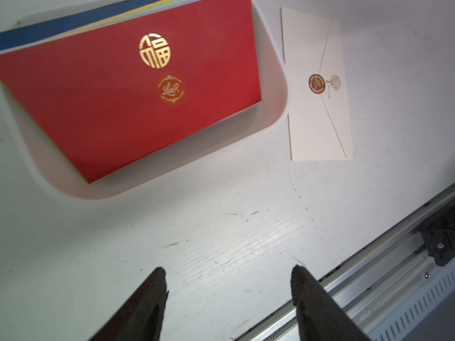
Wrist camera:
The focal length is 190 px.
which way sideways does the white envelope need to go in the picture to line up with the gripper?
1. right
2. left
2. left

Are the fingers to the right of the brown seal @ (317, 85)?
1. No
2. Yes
1. No

